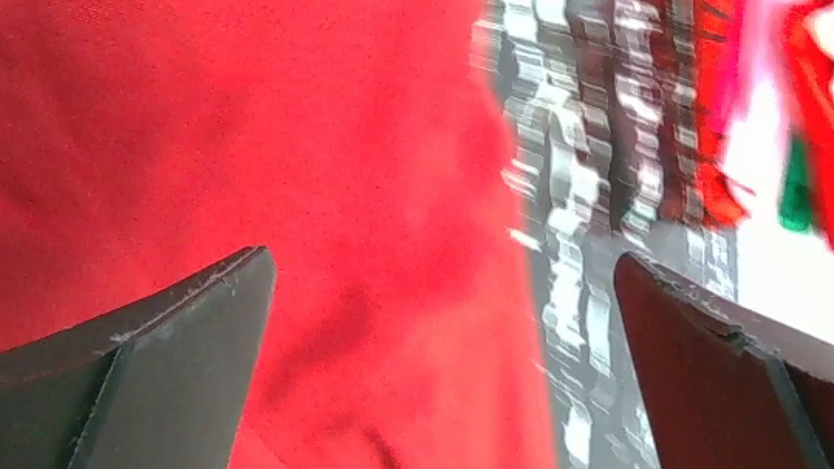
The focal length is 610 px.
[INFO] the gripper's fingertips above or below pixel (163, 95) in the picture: below
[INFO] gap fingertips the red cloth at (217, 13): 102 mm
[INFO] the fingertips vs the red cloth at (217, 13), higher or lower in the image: lower
